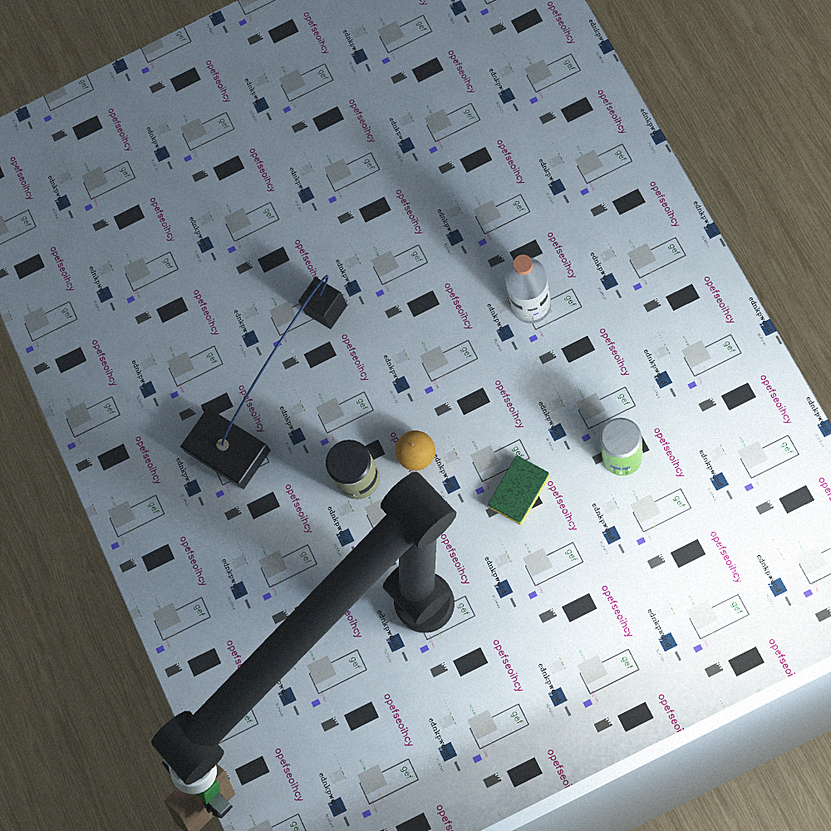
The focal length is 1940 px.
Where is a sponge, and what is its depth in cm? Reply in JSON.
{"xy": [518, 489], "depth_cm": 316.2}
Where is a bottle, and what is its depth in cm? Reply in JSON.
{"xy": [528, 289], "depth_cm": 312.7}
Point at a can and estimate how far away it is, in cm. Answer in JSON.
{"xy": [622, 446], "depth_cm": 306.1}
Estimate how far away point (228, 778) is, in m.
3.034
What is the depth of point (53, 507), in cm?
412.5
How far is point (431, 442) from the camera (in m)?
3.184
